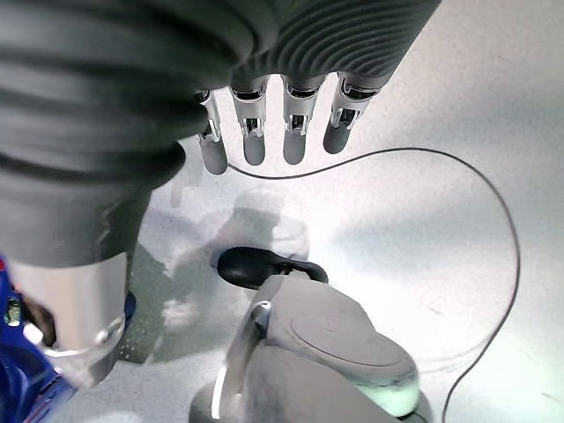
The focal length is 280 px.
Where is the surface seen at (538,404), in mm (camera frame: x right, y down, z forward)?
(538, 355, 546)

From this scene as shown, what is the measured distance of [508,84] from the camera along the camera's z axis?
0.523m

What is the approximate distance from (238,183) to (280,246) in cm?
14.6

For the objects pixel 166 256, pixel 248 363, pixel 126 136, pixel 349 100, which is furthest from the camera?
pixel 166 256

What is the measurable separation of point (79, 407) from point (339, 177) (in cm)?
64.6

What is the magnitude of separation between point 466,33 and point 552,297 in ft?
1.719

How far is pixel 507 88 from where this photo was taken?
1.716 feet

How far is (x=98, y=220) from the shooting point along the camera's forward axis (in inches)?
1.82

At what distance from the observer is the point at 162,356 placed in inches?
20.65

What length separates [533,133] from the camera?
0.523m

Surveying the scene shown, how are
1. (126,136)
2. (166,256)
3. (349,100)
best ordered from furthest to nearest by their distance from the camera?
1. (166,256)
2. (349,100)
3. (126,136)

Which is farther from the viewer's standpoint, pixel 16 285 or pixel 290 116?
pixel 290 116

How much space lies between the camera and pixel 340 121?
150 mm

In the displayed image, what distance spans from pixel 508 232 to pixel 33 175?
0.689 meters

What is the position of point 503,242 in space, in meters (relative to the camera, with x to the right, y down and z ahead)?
(0.444, 0.033, 0.530)

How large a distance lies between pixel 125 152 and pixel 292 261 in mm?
481

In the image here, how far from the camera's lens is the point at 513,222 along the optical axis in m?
0.528

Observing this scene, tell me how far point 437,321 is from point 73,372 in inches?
24.54

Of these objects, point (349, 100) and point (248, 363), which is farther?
point (248, 363)

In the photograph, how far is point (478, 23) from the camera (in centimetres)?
51.7

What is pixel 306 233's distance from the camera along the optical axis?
0.540 meters

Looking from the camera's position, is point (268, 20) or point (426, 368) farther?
point (426, 368)

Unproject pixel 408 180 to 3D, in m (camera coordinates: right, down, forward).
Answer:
(0.266, -0.086, 0.533)
